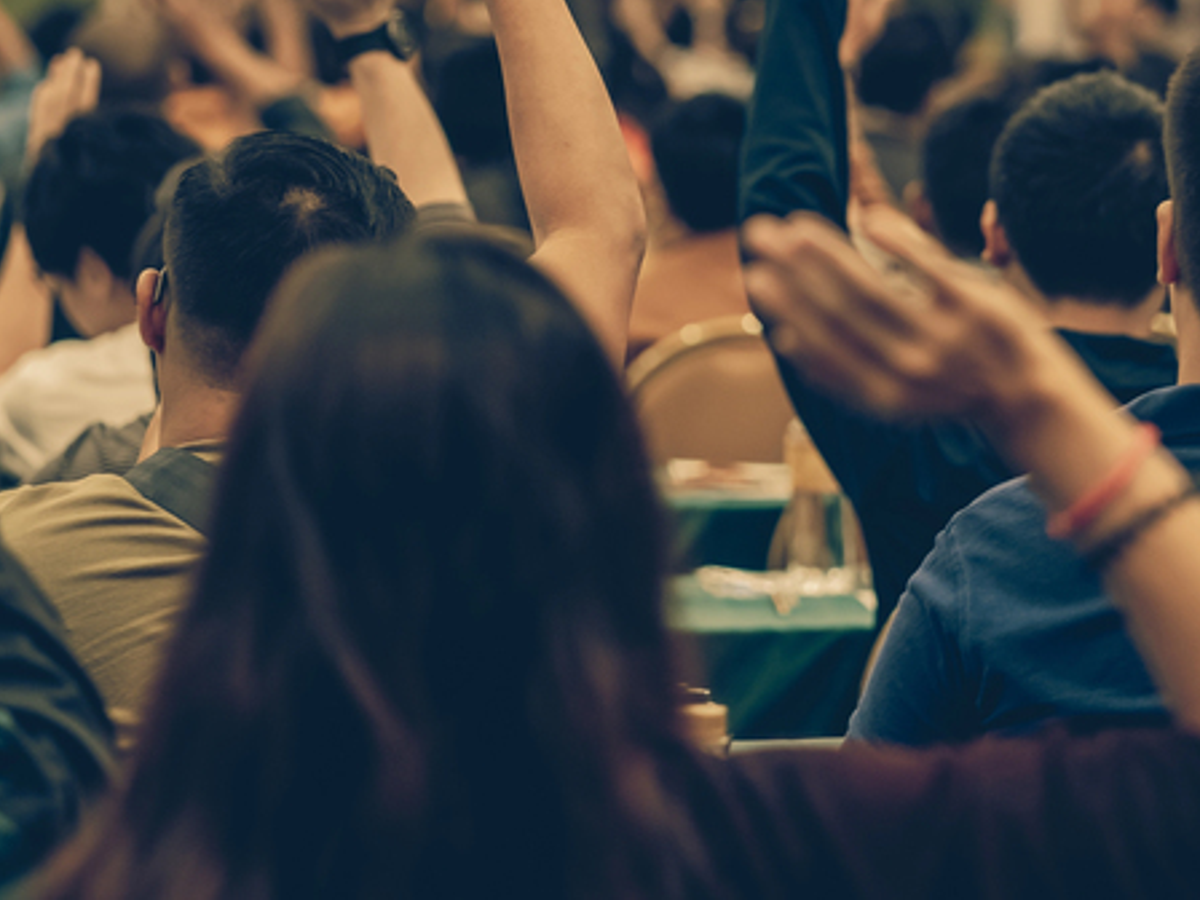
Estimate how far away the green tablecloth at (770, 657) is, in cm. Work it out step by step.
Edges: (669, 622), (874, 622)
Physical size ≈ 23.4 cm
Size in the image = 874 - 669 = 205 px
Focal length ≈ 4820 px
Distance from the camera = focal length * physical size / size in the image = 4820 * 23.4 / 205 = 550.2 cm
